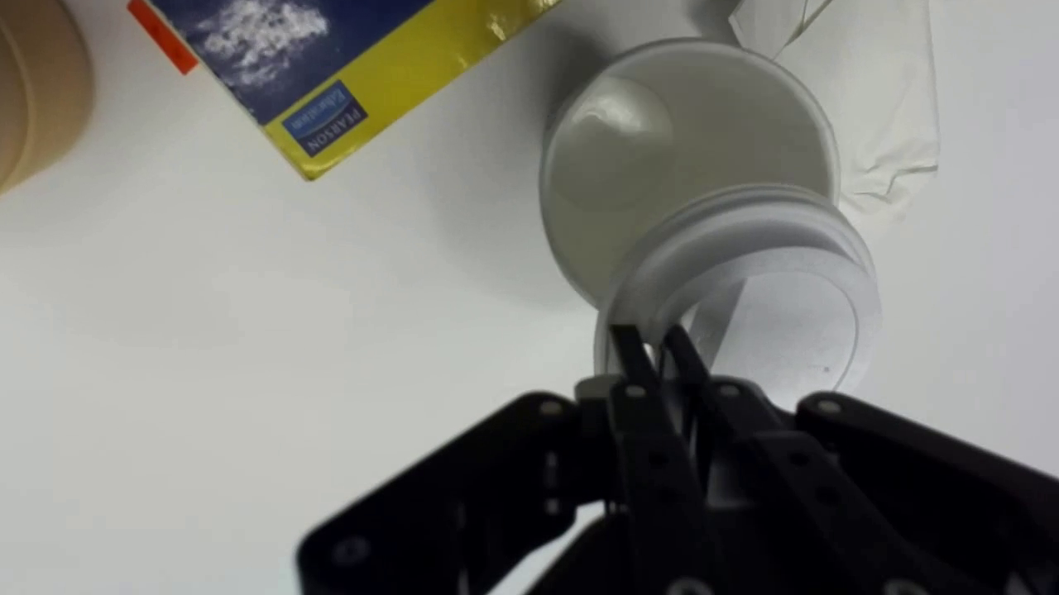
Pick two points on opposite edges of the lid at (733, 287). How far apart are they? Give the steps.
Real size ≈ 7.7 cm
Edge pixels: (620, 266), (880, 314)
Apparent size = √((880 - 620)² + (314 - 266)²) = 264 px
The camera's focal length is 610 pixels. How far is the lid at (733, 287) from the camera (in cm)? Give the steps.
Depth = focal length · real size / apparent size = 610 · 7.7 / 264 = 17.8 cm
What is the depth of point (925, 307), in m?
0.366
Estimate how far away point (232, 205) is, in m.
0.261
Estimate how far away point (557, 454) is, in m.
0.118
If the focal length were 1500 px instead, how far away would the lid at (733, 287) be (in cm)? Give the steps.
Depth = focal length · real size / apparent size = 1500 · 7.7 / 264 = 43.8 cm
